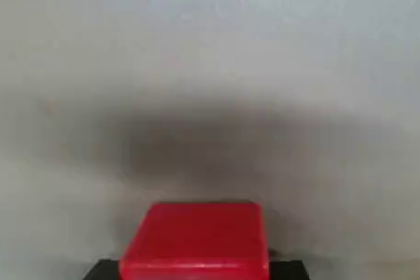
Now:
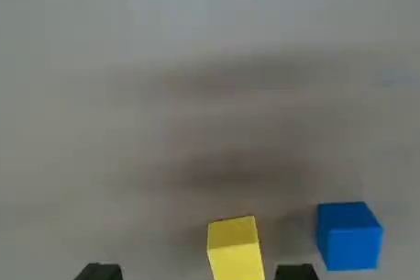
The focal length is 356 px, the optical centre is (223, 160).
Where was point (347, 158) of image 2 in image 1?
out of view
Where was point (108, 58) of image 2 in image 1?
out of view
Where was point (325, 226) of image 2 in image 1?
out of view
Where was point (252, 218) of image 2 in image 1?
out of view
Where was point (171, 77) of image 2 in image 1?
out of view
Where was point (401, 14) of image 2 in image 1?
out of view
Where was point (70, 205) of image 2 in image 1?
[161, 100]
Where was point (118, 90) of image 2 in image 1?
out of view
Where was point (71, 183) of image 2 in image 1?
[197, 45]
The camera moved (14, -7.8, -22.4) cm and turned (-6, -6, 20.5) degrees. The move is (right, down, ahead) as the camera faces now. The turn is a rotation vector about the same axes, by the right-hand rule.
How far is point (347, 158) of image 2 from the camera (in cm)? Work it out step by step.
In image 1: out of view, so can't triangulate
Estimated depth ≈ 35.0 cm
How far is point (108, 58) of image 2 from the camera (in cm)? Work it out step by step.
In image 1: out of view, so can't triangulate
Estimated depth ≈ 31.0 cm
